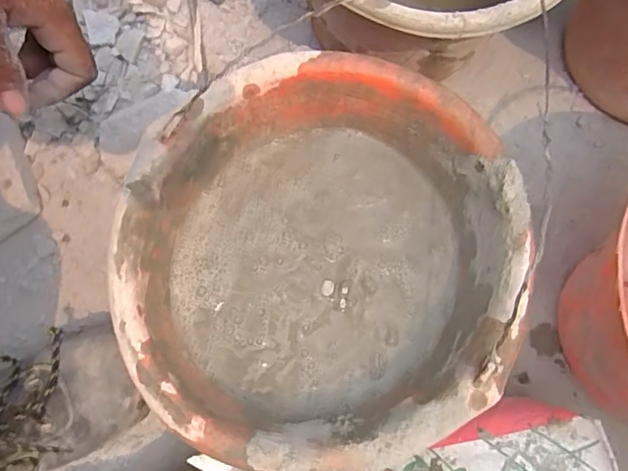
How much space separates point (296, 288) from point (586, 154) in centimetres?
40.4

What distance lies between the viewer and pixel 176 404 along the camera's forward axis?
313 millimetres

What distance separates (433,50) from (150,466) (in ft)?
1.563

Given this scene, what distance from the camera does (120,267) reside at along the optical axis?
1.068 feet

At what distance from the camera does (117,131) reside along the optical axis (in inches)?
20.97

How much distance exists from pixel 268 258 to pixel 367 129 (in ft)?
0.444

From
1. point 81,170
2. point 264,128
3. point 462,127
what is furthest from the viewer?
point 81,170

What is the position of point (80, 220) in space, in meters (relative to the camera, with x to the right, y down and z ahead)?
(-0.255, -0.016, 0.541)

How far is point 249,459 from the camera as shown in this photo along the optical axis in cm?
30.6

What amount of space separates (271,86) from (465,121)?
14.1 centimetres

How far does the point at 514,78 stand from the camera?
0.602 metres

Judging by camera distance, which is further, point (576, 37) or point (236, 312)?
point (576, 37)

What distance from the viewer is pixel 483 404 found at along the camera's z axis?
32.1cm

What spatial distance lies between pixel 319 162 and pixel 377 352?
0.532 ft

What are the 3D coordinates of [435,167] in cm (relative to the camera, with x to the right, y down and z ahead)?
(9.8, -5.5, 41.2)

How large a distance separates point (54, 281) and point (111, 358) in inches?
5.44

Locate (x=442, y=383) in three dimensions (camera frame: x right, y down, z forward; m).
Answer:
(0.085, 0.099, 0.336)

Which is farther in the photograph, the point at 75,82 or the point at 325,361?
the point at 325,361

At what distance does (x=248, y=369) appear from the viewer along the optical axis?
0.377 meters

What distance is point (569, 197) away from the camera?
57.6 cm

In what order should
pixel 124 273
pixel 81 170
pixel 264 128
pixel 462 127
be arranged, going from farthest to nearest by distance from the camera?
pixel 81 170 → pixel 264 128 → pixel 462 127 → pixel 124 273

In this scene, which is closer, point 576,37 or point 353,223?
point 353,223

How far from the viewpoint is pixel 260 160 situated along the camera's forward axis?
0.422m
